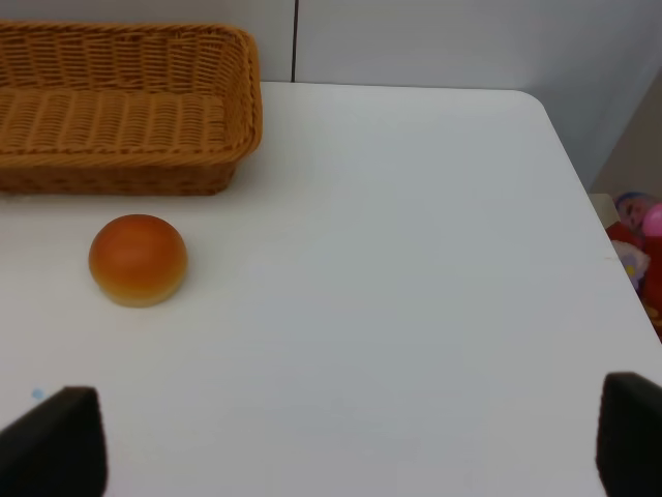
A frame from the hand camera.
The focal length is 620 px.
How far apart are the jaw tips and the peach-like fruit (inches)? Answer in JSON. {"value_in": 13.0}
